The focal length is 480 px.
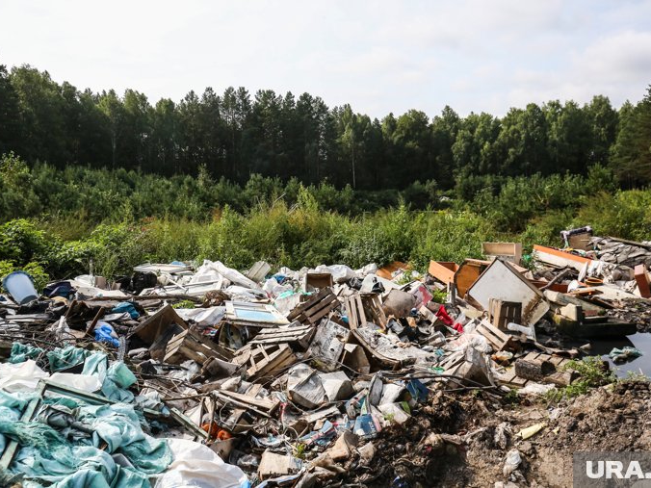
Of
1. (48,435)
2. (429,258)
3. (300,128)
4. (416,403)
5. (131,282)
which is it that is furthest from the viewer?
(300,128)

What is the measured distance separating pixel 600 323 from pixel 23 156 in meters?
26.9

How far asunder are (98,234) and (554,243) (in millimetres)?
13517

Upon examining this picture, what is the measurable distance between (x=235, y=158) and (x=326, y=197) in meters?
15.8

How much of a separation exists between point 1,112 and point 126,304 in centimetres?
2443

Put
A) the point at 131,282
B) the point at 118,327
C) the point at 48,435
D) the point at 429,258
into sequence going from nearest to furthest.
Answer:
the point at 48,435
the point at 118,327
the point at 131,282
the point at 429,258

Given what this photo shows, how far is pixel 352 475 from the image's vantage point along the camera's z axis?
375 centimetres

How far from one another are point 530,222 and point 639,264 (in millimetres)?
7759

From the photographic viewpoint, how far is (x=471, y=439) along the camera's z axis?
13.8 ft

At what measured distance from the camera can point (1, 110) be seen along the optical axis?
83.9ft

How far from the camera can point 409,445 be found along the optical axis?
4.05 meters

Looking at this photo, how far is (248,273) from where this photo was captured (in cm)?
1038

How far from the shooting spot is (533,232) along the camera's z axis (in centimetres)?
1578

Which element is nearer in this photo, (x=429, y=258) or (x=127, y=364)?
(x=127, y=364)

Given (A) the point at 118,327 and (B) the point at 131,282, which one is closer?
(A) the point at 118,327

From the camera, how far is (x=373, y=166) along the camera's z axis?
131 feet

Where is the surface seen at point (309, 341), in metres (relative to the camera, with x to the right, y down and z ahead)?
(-0.19, 1.21, 5.97)

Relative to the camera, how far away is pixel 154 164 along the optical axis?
32.7 m

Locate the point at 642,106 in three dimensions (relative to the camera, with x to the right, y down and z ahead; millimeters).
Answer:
(24274, -10535, 36152)

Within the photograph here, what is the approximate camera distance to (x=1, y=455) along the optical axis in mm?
3164

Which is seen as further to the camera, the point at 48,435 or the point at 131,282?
the point at 131,282

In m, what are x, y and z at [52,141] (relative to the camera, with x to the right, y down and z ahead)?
(-15.38, -5.81, 27.54)

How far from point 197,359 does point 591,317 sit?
21.2 feet
